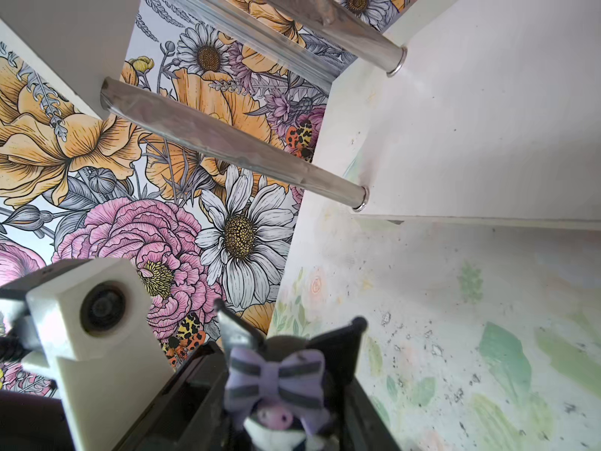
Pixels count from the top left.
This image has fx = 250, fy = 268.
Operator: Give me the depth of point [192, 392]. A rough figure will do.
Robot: 5 in
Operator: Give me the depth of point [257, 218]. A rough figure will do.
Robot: 26 in
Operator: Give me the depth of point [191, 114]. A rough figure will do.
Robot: 9 in
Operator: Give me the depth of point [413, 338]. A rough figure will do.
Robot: 11 in
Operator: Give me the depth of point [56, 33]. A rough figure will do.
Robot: 6 in
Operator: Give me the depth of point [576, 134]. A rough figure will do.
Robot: 6 in
